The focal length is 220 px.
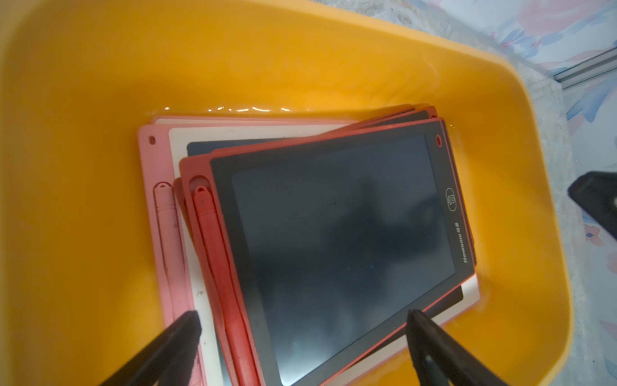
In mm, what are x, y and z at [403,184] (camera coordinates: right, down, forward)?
(83, -9, 181)

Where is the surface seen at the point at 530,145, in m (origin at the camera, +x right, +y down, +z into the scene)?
(0.209, -0.045, 0.200)

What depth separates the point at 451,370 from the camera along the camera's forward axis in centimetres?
6.6

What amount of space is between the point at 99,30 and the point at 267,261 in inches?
4.92

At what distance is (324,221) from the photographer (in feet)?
0.486

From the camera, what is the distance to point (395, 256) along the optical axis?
17.1 cm

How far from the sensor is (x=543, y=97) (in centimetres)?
39.3

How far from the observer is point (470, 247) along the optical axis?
21.0 cm

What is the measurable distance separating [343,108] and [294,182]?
0.089m

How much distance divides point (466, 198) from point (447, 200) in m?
0.062

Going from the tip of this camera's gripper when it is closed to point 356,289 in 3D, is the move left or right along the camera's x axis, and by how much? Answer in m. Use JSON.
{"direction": "right", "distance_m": 0.037}

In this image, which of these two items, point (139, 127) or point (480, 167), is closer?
point (139, 127)

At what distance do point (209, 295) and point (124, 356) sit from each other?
47mm

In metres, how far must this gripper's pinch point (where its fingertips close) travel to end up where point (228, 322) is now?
0.049

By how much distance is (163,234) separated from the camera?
12.5 centimetres

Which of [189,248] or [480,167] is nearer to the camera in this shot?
[189,248]

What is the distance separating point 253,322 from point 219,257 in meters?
0.039

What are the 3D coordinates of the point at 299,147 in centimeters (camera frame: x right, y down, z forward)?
(-0.4, -3.1, 14.5)

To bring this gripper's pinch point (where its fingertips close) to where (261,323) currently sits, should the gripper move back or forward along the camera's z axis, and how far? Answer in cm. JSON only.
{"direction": "forward", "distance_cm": 2.8}

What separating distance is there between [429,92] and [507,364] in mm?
225

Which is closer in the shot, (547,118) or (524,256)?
(524,256)

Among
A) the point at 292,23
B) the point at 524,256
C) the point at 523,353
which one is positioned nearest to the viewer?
the point at 292,23

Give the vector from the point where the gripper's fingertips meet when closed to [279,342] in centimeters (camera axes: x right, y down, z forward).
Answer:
(-1.5, 3.0, 3.2)

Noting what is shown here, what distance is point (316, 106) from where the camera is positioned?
0.588 feet

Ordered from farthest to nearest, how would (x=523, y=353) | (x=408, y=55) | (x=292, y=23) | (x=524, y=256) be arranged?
(x=524, y=256) → (x=523, y=353) → (x=408, y=55) → (x=292, y=23)

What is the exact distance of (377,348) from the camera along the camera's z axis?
0.584ft

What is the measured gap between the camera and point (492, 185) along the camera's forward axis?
0.742 ft
